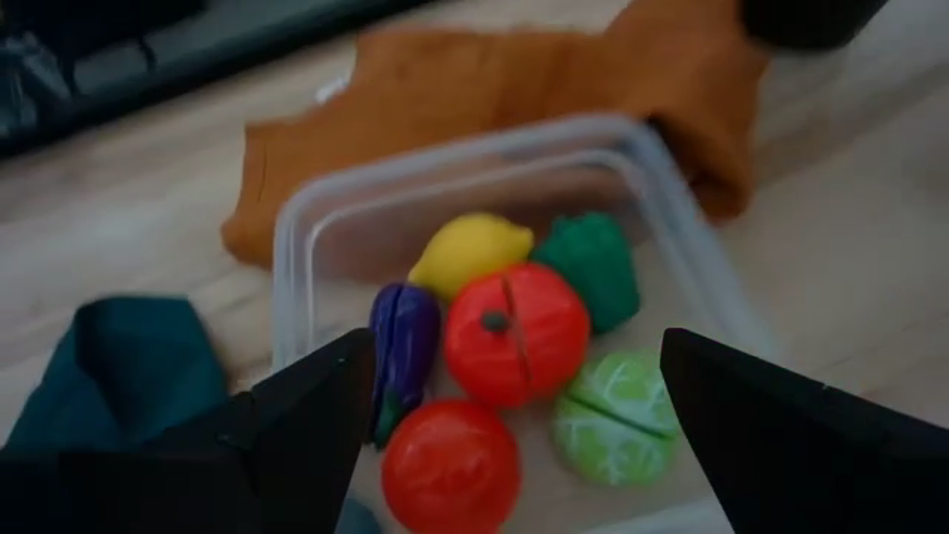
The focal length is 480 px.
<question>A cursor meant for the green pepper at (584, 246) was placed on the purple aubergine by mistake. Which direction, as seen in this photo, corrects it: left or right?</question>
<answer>right</answer>
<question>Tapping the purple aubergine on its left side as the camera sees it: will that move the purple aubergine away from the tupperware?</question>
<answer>no</answer>
